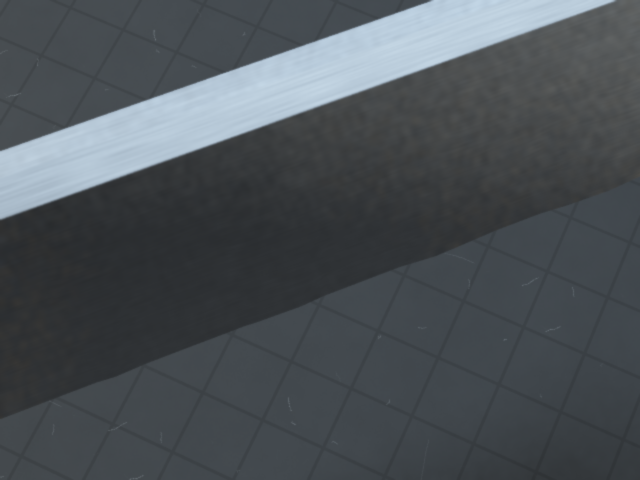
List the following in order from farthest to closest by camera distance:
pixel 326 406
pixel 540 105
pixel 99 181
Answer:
1. pixel 326 406
2. pixel 540 105
3. pixel 99 181

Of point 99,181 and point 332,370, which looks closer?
point 99,181

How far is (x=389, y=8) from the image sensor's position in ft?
2.458

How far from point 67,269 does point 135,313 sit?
0.167 feet

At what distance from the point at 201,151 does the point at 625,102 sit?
146mm

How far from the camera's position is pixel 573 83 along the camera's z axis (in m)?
0.384

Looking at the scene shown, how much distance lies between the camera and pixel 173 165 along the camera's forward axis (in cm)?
33.3

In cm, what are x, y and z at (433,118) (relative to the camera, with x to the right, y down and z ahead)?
(3.1, -3.3, 36.8)

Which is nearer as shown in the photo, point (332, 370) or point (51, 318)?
point (51, 318)

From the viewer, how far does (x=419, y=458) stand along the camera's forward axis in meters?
0.660

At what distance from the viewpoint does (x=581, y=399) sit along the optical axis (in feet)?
2.199

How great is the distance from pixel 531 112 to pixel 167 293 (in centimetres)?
12.0

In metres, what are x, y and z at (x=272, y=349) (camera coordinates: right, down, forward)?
(-0.024, 0.055, 0.679)

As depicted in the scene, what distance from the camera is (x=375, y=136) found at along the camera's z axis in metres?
0.364

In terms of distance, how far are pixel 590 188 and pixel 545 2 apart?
0.137 meters

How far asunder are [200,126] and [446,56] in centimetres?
6.4

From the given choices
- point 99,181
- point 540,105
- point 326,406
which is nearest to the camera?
point 99,181

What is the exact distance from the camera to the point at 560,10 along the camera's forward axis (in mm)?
344

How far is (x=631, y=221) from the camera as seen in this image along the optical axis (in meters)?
0.704

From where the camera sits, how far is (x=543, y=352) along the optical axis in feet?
2.227

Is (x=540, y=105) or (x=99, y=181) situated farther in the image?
(x=540, y=105)

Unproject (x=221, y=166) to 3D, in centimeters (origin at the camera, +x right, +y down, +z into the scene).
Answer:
(-2.5, -1.9, 34.4)

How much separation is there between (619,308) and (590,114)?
296mm
